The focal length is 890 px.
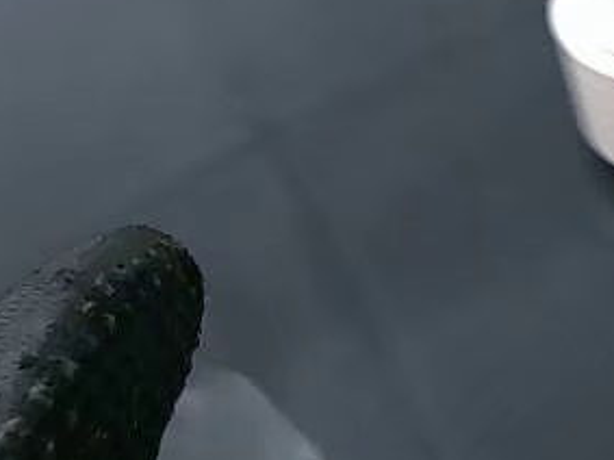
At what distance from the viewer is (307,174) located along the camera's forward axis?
9.39 inches

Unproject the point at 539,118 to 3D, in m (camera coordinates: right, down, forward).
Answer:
(0.058, -0.028, 0.218)

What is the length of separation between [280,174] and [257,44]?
0.204 ft

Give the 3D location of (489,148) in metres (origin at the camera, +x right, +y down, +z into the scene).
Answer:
(0.046, -0.020, 0.219)

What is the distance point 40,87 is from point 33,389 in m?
0.268

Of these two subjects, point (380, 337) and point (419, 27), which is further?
point (419, 27)

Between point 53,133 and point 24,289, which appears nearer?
point 24,289

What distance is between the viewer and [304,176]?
9.37 inches

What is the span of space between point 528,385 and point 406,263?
0.044m

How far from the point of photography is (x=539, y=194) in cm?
20.3

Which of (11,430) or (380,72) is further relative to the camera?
(380,72)

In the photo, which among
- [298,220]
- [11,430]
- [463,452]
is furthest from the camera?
[298,220]

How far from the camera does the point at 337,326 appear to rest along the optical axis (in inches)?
7.99

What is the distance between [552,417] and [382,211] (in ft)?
0.231

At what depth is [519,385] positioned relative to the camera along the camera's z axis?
0.579 feet

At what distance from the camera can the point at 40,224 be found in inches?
10.64

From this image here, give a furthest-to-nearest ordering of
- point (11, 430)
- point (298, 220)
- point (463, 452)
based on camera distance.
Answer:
point (298, 220), point (463, 452), point (11, 430)

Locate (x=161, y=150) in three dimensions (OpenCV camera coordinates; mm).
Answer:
(-43, -24, 269)

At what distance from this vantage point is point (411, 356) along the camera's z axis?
190 millimetres

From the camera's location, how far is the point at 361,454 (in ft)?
0.593

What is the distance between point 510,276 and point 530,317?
12 mm

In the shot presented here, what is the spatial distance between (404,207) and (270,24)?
101 millimetres

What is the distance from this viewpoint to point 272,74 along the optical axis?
0.892ft
